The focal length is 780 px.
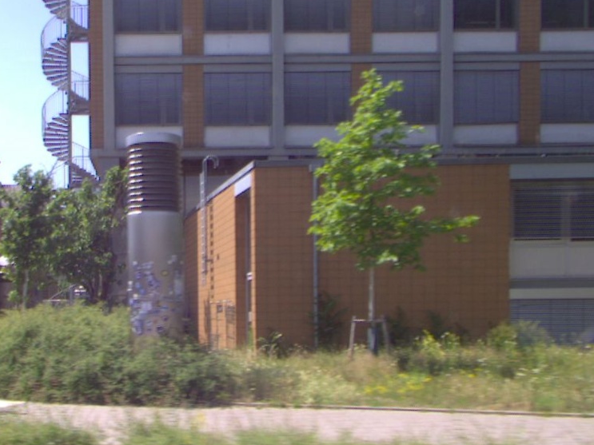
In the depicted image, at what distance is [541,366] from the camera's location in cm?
1327

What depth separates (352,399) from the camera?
11.7 m

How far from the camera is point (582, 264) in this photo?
2124cm

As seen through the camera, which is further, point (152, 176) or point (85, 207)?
point (85, 207)

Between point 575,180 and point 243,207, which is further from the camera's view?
point 243,207

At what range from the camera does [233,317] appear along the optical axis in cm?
2247

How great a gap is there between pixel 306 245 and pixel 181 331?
7.71 meters

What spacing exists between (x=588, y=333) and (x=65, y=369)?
13.8m

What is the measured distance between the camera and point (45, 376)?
12.5m

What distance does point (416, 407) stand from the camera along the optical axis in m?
11.6

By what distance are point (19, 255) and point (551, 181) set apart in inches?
535

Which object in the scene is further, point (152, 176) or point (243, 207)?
point (243, 207)

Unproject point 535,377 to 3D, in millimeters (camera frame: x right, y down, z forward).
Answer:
(3700, 2382, 13033)

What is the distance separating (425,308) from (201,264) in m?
10.4

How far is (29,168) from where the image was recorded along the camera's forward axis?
19424 millimetres

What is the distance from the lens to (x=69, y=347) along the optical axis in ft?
42.2

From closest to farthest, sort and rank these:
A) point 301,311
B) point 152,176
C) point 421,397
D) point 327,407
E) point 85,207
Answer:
point 327,407, point 421,397, point 152,176, point 301,311, point 85,207

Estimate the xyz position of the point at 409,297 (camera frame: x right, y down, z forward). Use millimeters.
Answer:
(2763, 1850, 20410)

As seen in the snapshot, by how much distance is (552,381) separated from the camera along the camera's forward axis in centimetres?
1186

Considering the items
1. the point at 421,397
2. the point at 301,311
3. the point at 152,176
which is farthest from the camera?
the point at 301,311

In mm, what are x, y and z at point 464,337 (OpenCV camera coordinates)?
(4093, 2805, 20408)

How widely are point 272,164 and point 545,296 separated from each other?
7.49m

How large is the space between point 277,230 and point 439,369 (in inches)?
298
